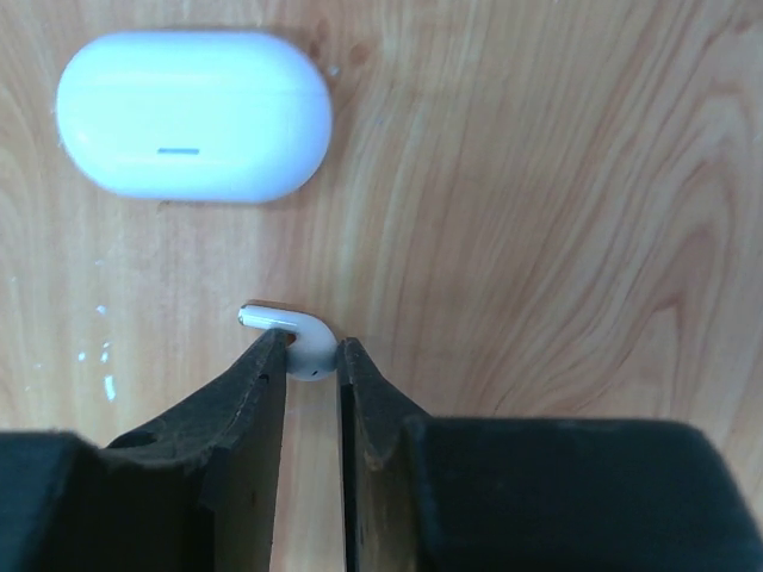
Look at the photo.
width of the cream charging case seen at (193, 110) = 3.8 centimeters.
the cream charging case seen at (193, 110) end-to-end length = 6.6 centimeters.
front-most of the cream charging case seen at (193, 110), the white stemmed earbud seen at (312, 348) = The cream charging case.
